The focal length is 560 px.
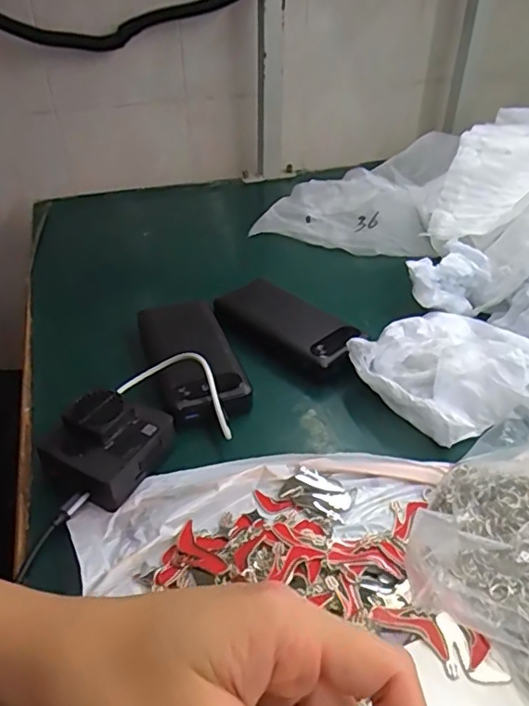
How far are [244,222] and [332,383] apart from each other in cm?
42.5

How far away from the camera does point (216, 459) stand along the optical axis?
1.435ft

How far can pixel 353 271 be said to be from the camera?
0.732 metres

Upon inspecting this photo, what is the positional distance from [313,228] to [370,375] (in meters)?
0.319

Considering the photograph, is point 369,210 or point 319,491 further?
point 369,210

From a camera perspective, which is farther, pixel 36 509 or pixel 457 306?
pixel 457 306

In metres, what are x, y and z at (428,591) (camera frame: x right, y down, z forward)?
(0.094, 0.136, 0.322)

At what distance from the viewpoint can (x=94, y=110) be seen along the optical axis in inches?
34.70

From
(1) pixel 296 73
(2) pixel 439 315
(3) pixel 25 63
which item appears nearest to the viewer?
(2) pixel 439 315

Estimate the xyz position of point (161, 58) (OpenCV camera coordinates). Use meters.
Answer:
(-0.154, -0.440, 0.843)

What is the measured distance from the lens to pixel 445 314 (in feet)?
1.802

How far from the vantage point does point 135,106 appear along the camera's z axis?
90.0 centimetres

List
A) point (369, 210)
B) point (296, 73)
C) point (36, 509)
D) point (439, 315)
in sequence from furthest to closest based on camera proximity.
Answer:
point (296, 73)
point (369, 210)
point (439, 315)
point (36, 509)

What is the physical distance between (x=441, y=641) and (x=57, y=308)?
0.704 m

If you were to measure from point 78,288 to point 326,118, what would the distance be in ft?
1.737

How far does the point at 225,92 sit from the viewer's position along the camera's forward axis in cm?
94.6

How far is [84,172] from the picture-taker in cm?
100.5

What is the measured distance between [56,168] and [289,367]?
27.13 inches

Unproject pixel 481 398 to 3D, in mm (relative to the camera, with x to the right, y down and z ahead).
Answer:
(176, 37, 457)

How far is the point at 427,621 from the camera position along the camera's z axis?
336mm

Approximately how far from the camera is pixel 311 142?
1029 millimetres

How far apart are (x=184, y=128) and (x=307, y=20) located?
0.263m
